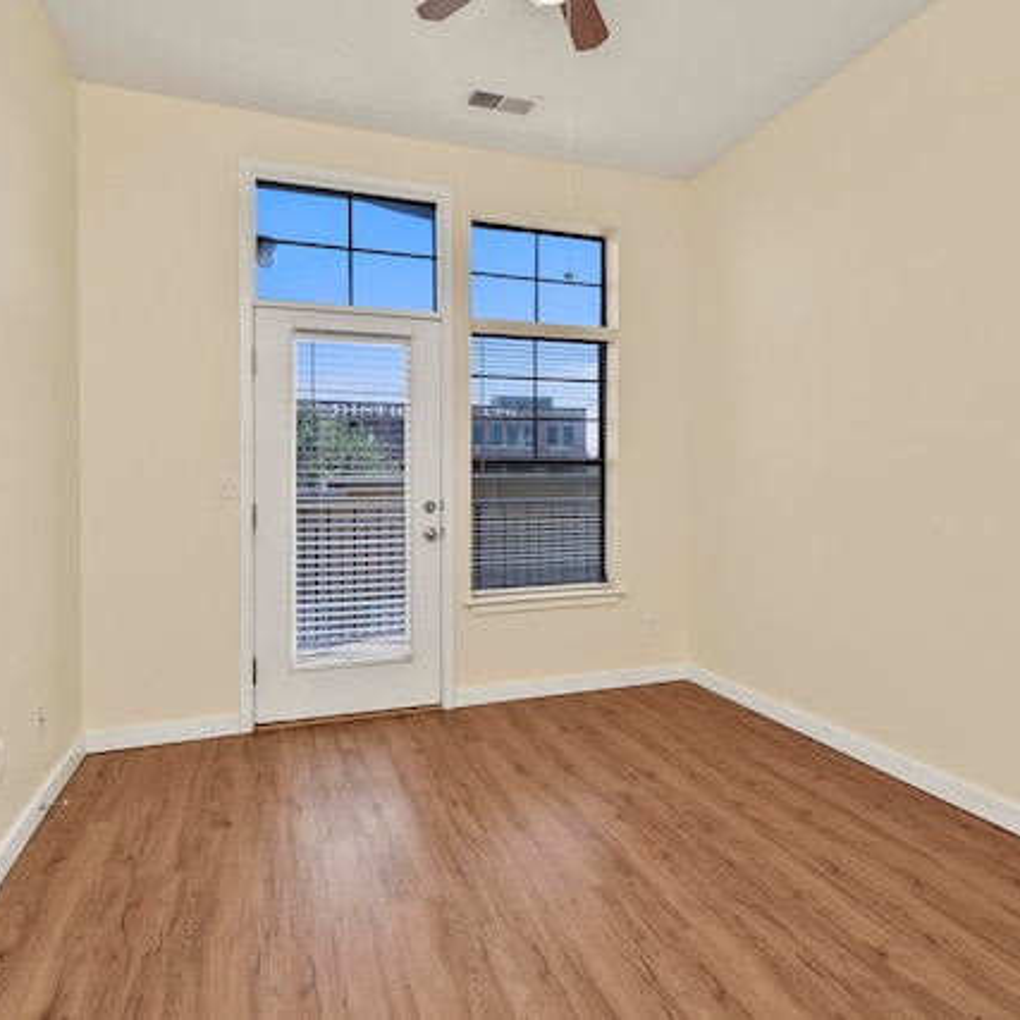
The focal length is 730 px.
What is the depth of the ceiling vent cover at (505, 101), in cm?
354.3
